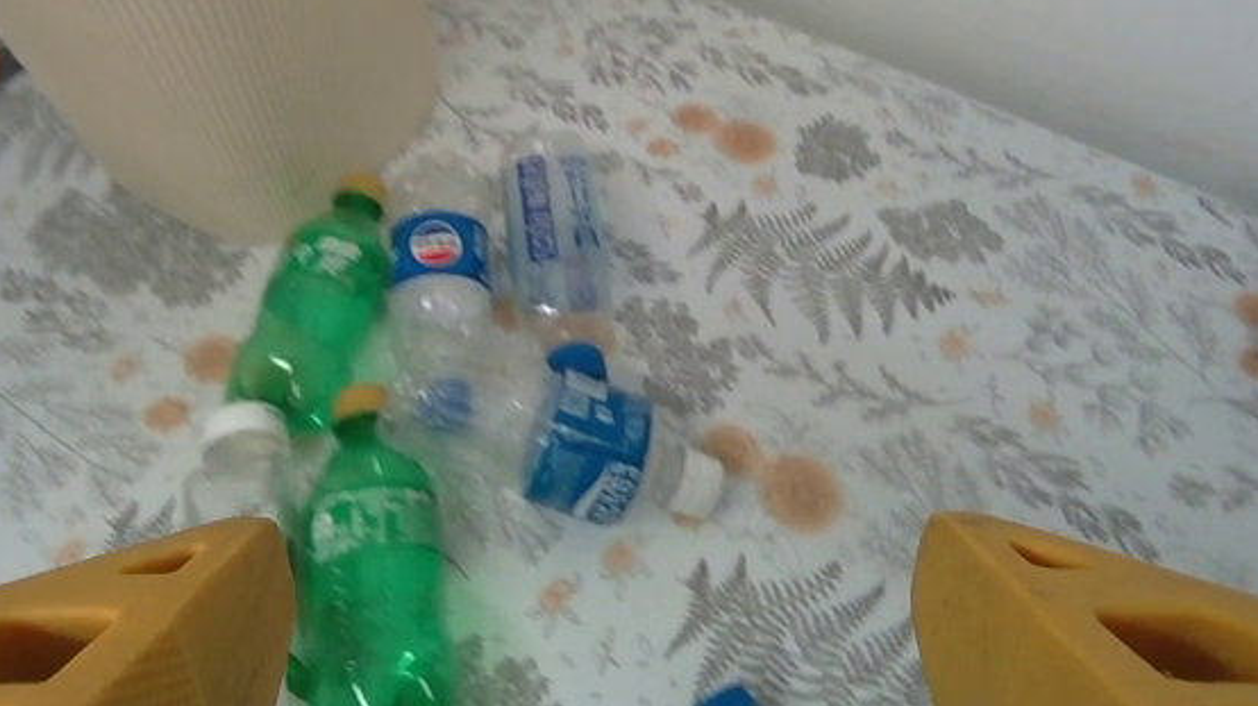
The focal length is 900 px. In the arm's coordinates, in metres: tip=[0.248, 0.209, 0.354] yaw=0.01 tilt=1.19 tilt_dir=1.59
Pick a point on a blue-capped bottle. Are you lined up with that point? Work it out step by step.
Blue-capped bottle: pixel (596, 452)
Where the gripper would land if lowered vertically: below the image
Gap right in the image ≈ -0.007 m
Gap up in the image ≈ 0.157 m
Image right, in the arm's axes = (cos(yaw), sin(yaw)) = (cos(0.01), sin(0.01)) = (1.000, 0.010)
Image up, in the arm's axes = (-sin(yaw), cos(yaw)) = (-0.010, 1.000)
Move = gap right × image right + gap up × image up = -0.007 × (1.000, 0.010) + 0.157 × (-0.010, 1.000) = (-0.009, 0.157) m
New position = tip + move = (0.248, 0.209) + (-0.009, 0.157) = (0.239, 0.366) m
Length of the move = √((-0.009)² + 0.157²) = 0.157 m
Lined up (within 0.02 m)? 0.157 ≥ 0.02, so no
